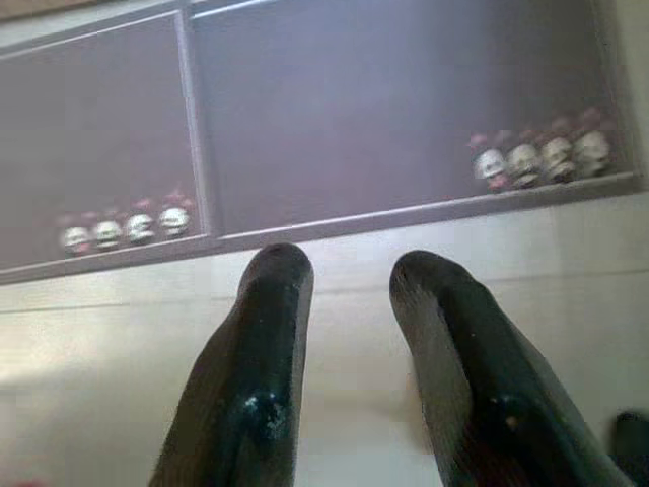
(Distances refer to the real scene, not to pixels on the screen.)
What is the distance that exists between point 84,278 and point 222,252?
0.882 feet

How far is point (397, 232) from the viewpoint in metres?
0.654

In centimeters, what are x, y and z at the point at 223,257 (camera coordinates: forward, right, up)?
(71.1, -17.9, -2.5)

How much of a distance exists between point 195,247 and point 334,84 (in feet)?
1.219

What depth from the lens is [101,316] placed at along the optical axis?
29.11 inches

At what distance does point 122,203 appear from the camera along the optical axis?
2.470 feet

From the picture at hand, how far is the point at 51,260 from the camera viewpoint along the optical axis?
76.6cm

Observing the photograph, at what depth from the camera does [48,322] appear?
0.758 m

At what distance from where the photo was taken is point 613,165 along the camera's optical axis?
62.0 centimetres

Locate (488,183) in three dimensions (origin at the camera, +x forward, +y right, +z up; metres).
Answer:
(0.663, 0.257, 0.095)

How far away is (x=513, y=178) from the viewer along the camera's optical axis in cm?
65.2

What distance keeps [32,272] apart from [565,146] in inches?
37.42

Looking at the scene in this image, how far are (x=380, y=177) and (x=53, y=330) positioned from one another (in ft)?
2.149

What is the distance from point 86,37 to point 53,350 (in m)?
0.605

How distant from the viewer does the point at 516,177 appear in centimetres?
65.1

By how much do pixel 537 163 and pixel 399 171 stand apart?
215 millimetres

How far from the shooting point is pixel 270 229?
70.0cm

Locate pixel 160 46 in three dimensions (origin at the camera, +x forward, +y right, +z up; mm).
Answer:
(762, -310, 364)
